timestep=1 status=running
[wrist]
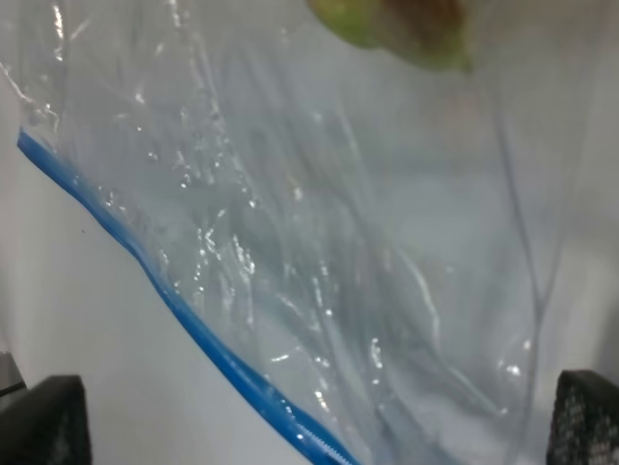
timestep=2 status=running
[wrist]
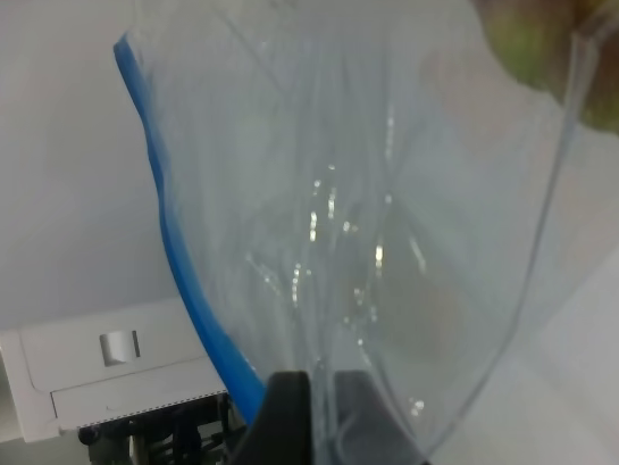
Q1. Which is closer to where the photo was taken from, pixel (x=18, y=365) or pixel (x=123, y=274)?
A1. Pixel (x=123, y=274)

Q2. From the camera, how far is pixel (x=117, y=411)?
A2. 160.1 centimeters

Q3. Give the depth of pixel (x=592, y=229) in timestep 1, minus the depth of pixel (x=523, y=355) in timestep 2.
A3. -12.1 centimeters

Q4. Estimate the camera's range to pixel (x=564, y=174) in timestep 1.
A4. 13.1 centimeters

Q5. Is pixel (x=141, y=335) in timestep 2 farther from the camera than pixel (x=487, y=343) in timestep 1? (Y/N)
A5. Y

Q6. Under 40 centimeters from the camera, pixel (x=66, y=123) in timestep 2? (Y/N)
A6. N

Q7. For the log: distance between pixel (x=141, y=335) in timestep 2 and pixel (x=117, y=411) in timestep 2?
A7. 23.8 centimeters

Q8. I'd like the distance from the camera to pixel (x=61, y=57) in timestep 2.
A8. 61.9 centimeters

